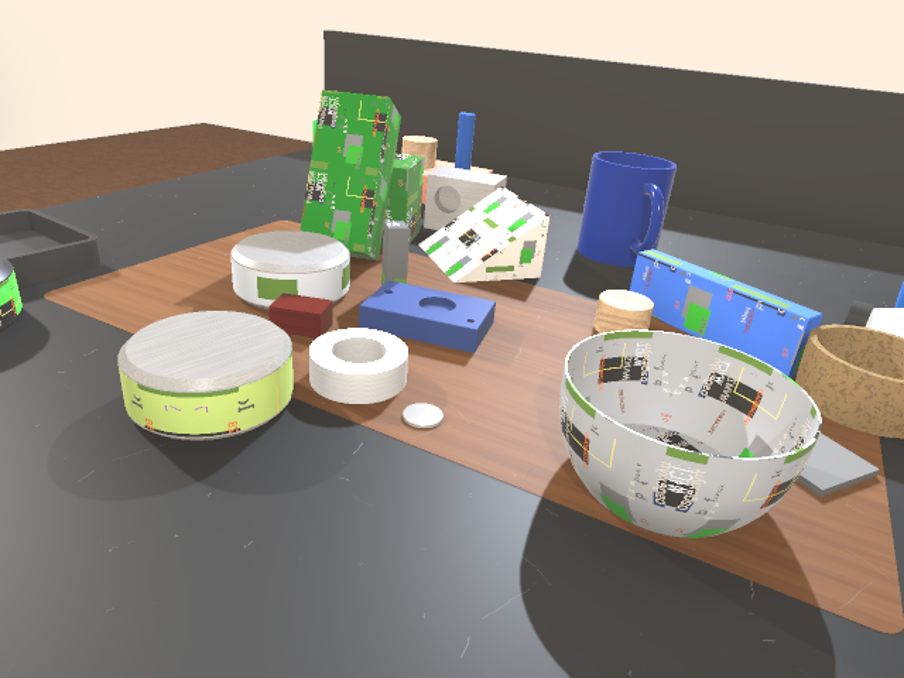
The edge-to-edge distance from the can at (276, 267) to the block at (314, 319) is 0.4 cm.
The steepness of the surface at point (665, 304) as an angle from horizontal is 90 deg.
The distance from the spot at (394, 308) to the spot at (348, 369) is 9.2 cm.
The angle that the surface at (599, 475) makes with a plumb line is 16 deg.
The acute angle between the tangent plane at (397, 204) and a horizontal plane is 90 deg.
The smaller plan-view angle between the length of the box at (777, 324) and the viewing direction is 39 deg.
